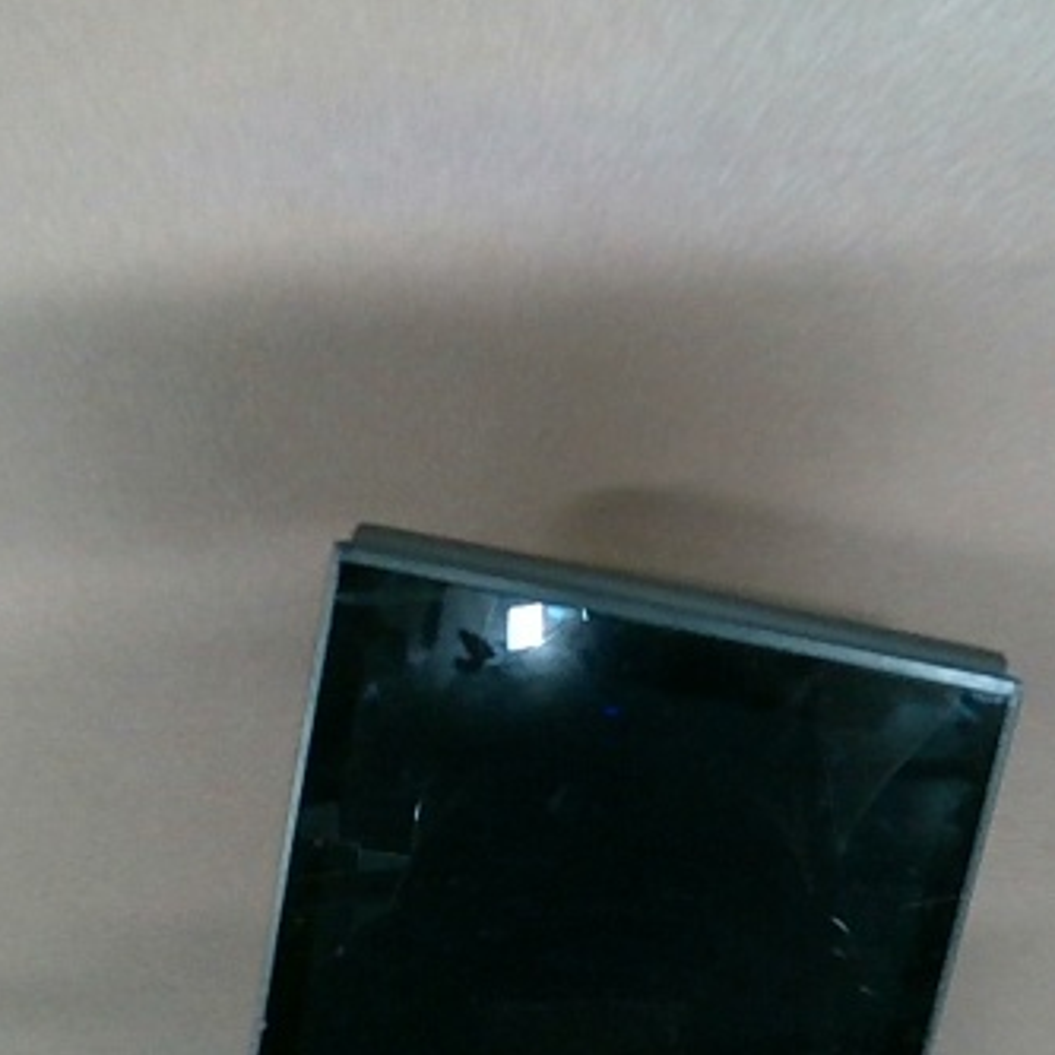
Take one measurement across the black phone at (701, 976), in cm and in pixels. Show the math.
True size: about 7.1 cm
Endpoints: (279, 892), (931, 1022)
Size in the image = sqrt((931 - 279)^2 + (1022 - 892)^2) = 665 px
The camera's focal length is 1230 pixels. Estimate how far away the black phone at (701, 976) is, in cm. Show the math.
Distance = focal length * true size / size in the image = 1230 * 7.1 / 665 = 13.1 cm
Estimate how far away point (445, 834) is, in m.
0.127
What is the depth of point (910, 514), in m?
0.151
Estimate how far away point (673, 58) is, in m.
0.133
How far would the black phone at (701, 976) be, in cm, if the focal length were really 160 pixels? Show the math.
Distance = focal length * true size / size in the image = 160 * 7.1 / 665 = 1.7 cm
